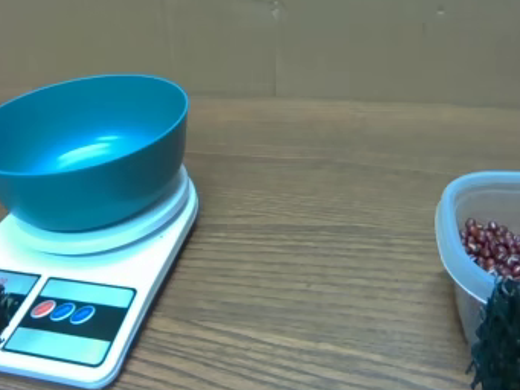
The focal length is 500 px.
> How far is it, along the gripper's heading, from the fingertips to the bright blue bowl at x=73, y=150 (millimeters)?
326 millimeters
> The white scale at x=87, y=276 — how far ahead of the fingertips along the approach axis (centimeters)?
19.1 centimeters
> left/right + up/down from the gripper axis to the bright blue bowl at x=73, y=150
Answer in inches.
6.3 inches to the left, 5.4 inches down
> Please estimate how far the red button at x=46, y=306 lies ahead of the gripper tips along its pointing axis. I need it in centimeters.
16.7 centimeters
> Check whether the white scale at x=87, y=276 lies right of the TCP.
no
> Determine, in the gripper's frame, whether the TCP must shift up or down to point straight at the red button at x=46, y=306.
down
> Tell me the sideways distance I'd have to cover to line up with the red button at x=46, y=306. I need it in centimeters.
13.1 centimeters to the left
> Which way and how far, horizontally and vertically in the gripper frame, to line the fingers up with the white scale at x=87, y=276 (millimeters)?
111 millimeters to the left, 164 millimeters down
